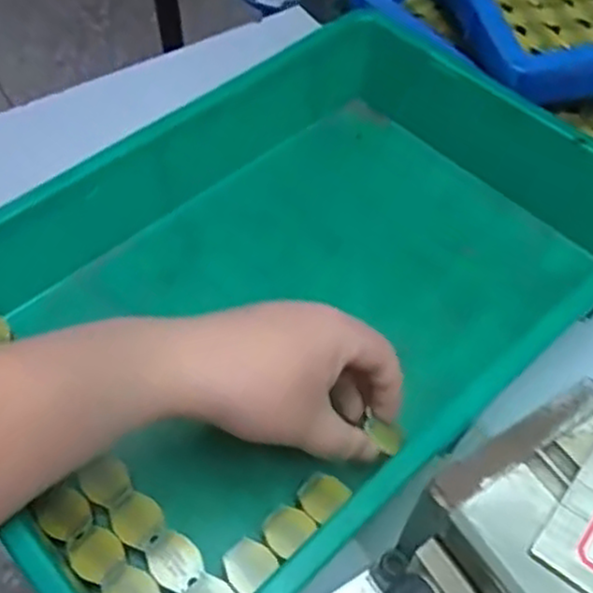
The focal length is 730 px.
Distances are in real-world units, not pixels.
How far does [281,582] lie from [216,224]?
0.276 meters

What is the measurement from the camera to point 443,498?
0.285 meters

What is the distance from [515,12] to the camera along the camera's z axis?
1.933 feet

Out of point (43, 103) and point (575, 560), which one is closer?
point (575, 560)

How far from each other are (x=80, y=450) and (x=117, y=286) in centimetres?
20.6

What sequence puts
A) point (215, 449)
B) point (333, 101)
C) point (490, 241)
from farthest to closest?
point (333, 101)
point (490, 241)
point (215, 449)

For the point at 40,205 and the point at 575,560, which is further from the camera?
the point at 40,205

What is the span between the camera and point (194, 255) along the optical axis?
0.519 metres

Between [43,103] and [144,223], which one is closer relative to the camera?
[144,223]

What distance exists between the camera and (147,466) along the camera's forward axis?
1.385 feet

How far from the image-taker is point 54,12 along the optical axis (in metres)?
1.796

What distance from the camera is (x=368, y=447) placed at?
391 mm

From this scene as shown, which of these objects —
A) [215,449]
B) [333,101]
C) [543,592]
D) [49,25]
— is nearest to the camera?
[543,592]

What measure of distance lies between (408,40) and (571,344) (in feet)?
0.862

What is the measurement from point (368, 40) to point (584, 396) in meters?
0.360

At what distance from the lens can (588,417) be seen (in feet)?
1.006

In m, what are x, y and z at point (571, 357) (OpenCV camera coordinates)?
(0.177, 0.040, 0.476)

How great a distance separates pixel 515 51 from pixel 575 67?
45 mm

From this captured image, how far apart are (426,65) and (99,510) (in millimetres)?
396

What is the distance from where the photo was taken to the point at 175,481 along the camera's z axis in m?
0.426

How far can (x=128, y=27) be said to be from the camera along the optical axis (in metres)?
1.861

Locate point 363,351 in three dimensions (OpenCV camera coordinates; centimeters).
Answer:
(3.4, 2.8, 37.1)

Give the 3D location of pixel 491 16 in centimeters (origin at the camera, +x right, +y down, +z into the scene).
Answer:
(14.6, -21.0, 55.7)
